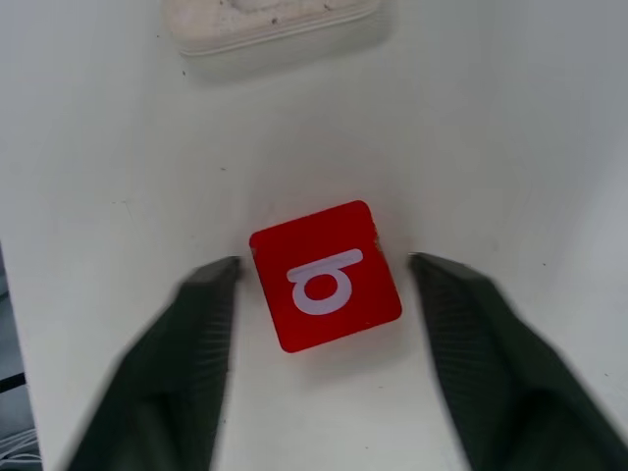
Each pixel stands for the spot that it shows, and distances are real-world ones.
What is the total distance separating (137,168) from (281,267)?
50 millimetres

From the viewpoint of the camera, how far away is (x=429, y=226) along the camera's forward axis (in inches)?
4.21

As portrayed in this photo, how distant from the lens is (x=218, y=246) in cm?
10.8

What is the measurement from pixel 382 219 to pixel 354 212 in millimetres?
13

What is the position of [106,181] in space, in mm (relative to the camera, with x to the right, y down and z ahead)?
(-57, -15, 108)

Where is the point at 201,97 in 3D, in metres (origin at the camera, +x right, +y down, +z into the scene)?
(-0.030, -0.038, 0.107)

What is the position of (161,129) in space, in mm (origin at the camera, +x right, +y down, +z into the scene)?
(-41, -30, 108)

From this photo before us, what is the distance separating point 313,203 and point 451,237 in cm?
3.9

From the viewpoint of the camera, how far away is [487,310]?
0.070m

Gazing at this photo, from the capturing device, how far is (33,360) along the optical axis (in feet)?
0.352

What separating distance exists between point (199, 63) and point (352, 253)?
0.067 m

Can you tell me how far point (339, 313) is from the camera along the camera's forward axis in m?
0.096

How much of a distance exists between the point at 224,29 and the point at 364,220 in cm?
6.1

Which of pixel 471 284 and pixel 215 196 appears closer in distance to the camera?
pixel 471 284

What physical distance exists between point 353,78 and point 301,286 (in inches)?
2.35

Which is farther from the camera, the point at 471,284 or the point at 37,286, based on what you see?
the point at 37,286

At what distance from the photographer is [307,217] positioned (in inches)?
3.86

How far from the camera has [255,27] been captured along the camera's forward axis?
10.0cm

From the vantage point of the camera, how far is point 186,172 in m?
0.108

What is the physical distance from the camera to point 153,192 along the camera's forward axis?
108 millimetres
